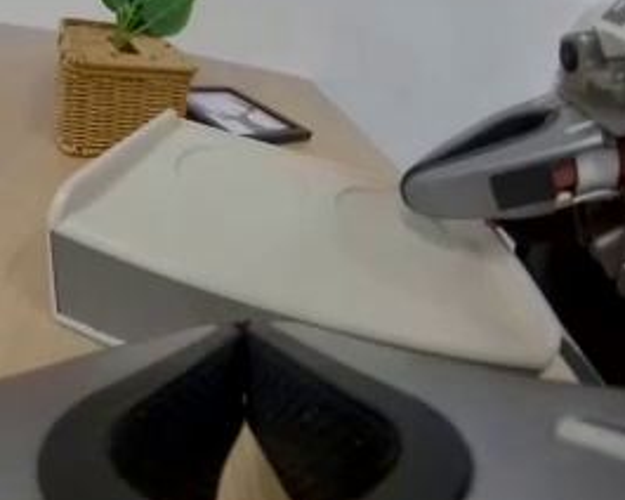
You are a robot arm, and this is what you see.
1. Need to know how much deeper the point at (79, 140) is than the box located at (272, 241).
10cm
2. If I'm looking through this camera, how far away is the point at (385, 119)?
103cm
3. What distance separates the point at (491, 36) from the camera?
95cm
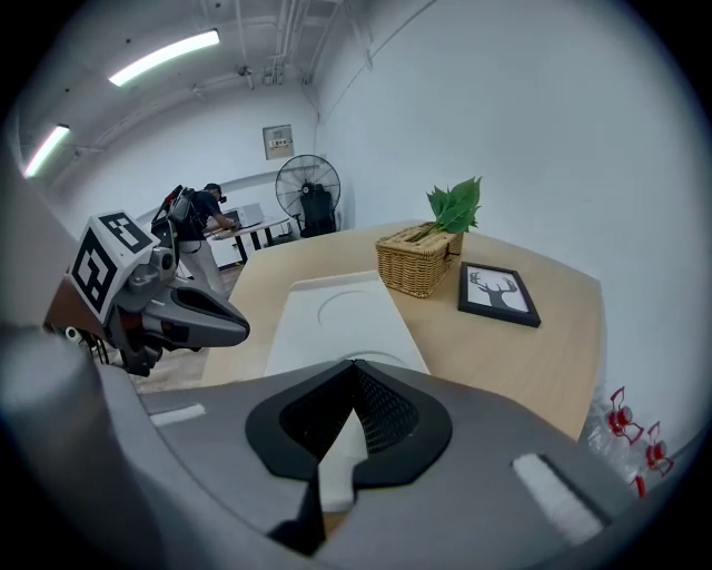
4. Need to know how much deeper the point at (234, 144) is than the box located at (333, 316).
161cm
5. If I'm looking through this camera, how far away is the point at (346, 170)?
175cm
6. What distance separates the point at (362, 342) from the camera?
15cm
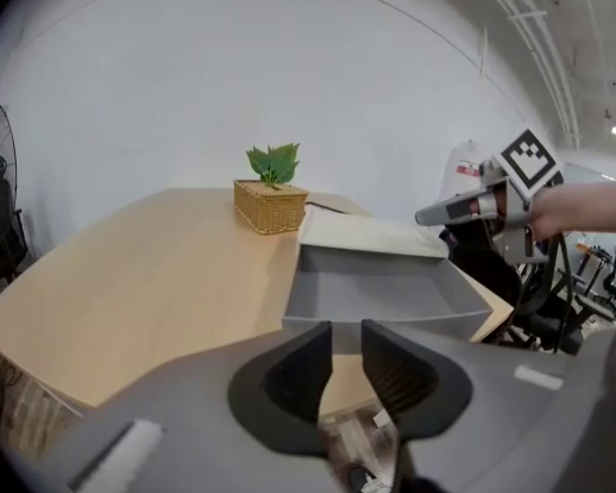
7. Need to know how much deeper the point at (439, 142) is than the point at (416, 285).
74cm
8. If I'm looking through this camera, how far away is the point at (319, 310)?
22cm
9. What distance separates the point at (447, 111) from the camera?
89cm
